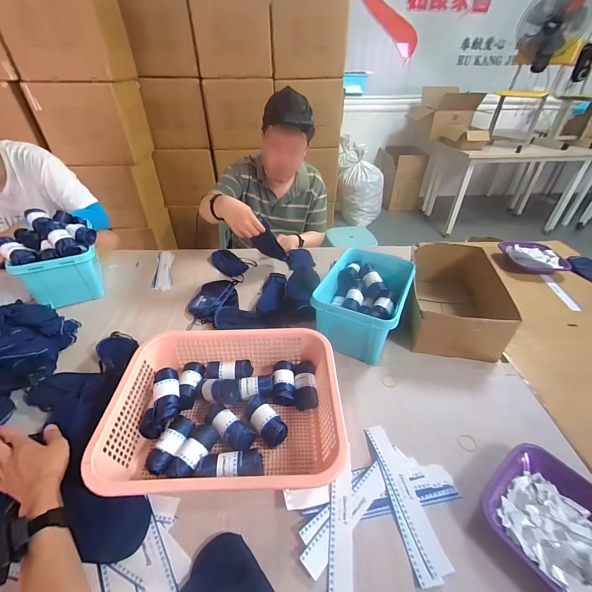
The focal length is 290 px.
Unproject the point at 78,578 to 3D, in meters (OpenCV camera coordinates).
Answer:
(-0.259, 0.337, 0.349)

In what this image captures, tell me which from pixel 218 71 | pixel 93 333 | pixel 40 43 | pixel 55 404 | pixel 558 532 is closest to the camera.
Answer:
pixel 558 532

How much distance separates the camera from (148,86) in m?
2.046

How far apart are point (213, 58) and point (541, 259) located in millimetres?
2177

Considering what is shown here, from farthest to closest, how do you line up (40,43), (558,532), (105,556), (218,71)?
(218,71)
(40,43)
(558,532)
(105,556)

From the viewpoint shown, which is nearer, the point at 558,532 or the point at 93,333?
the point at 558,532

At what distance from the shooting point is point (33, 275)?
2.551 ft

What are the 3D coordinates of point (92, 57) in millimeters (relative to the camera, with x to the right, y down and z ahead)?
(-1100, -1287, 1578)

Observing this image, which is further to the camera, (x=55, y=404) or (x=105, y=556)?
(x=55, y=404)

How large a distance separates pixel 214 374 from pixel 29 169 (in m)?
1.302

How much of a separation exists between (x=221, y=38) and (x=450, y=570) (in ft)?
8.321

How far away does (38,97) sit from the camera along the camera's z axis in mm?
1646

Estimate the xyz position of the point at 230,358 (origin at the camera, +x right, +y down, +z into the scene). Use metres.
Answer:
(-0.145, 0.138, 0.648)

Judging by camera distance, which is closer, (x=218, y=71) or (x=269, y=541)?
(x=269, y=541)

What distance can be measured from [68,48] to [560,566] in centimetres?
256.9

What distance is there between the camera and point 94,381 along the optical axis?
61.4 centimetres

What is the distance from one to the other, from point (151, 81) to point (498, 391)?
2633mm

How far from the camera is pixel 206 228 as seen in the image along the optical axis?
2291 millimetres

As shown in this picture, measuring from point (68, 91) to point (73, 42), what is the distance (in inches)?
9.46

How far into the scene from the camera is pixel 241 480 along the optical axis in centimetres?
41.1

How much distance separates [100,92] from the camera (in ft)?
5.447

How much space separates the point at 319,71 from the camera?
1943mm

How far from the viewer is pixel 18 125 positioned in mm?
1732
